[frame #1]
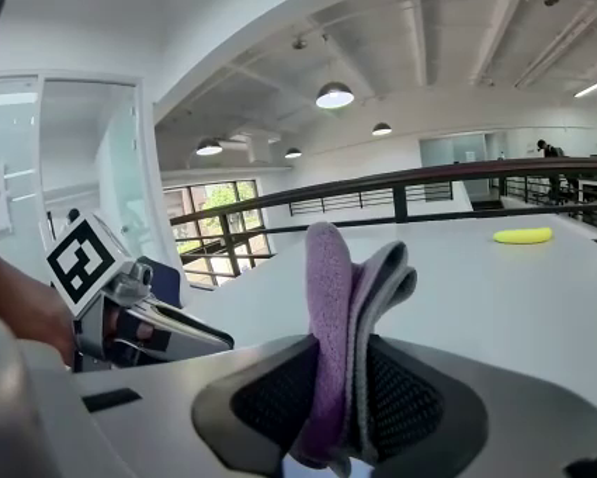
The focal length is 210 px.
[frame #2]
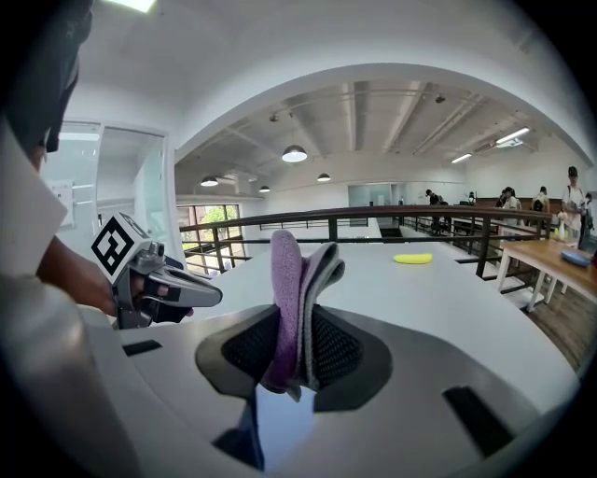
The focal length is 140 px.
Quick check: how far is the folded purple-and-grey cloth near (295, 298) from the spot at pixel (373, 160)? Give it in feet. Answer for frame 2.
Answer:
Approximately 24.1 feet
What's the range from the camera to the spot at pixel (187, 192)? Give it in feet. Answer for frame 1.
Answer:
Approximately 19.2 feet
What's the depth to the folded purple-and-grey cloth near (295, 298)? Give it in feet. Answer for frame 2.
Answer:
Approximately 0.3 feet
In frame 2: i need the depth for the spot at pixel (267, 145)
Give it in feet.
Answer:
Approximately 14.7 feet
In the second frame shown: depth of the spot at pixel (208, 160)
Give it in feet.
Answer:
Approximately 14.8 feet
